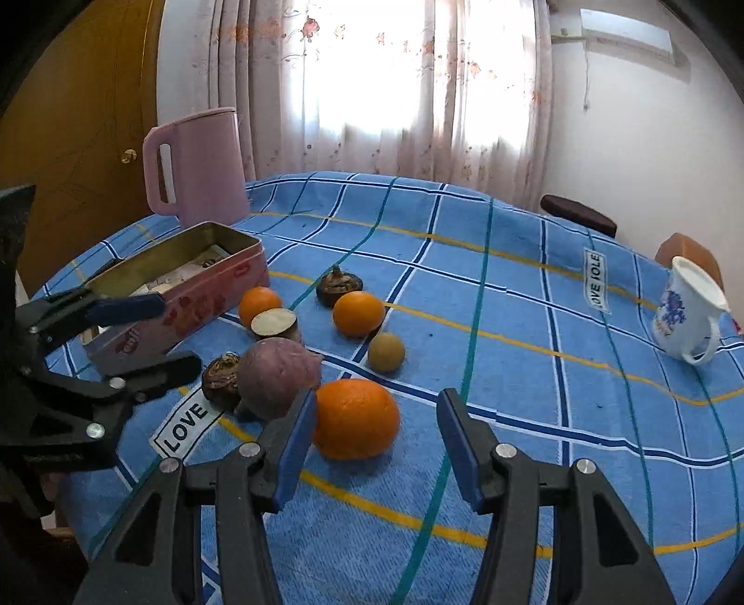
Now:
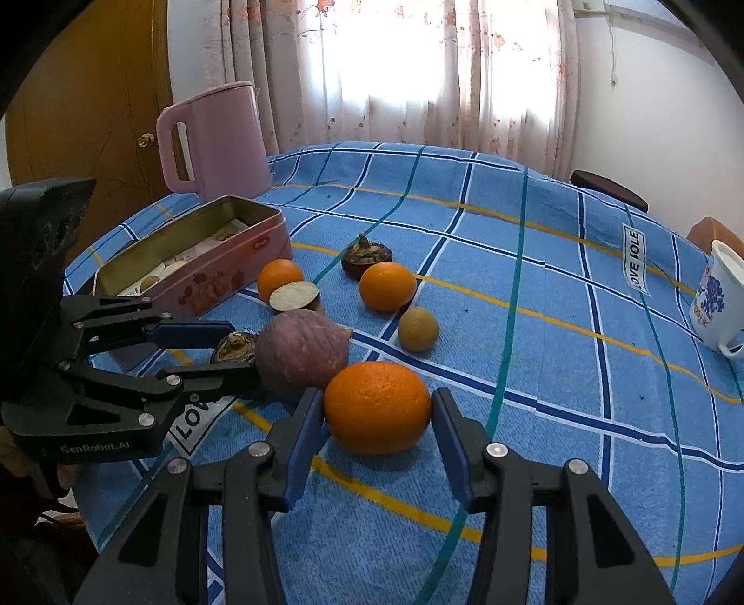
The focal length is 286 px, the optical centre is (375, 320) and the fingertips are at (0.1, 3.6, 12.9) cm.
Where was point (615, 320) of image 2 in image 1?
[573, 338]
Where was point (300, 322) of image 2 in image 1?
[278, 350]
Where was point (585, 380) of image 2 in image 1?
[543, 393]
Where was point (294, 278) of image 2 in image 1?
[273, 304]
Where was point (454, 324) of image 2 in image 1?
[419, 347]
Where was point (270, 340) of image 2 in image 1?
[253, 366]
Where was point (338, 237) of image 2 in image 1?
[312, 266]
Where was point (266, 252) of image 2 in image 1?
[246, 279]
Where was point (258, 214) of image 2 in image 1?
[239, 243]
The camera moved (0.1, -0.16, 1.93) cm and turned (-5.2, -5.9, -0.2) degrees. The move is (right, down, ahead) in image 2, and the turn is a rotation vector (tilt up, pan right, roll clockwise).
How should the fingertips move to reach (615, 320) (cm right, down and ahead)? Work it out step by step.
Same point in image 1: (573, 338)
Lens distortion: too large to triangulate
Depth ≈ 18.0 cm
Right of the camera ≈ 20.6 cm
Down from the camera ≈ 0.0 cm
Offset = (right, down, depth) - fingertips = (20.6, 0.0, 18.0) - (0.1, 3.6, 12.9) = (20.5, -3.6, 5.1) cm
Would closing now pinch that exact spot? no
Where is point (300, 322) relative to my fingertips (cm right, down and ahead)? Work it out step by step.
Same point in image 1: (278, 350)
Lens distortion: too large to triangulate
Depth ≈ 13.4 cm
Right of the camera = (x - centre x) × depth / focal length = (300 - 375) × 13.4 / 286 = -3.5 cm
Down from the camera = (y - centre y) × depth / focal length = (322 - 320) × 13.4 / 286 = 0.1 cm
Offset = (right, down, depth) - fingertips = (-3.5, 0.1, 13.4) - (0.1, 3.6, 12.9) = (-3.6, -3.5, 0.5) cm
Would closing now pinch that exact spot? no
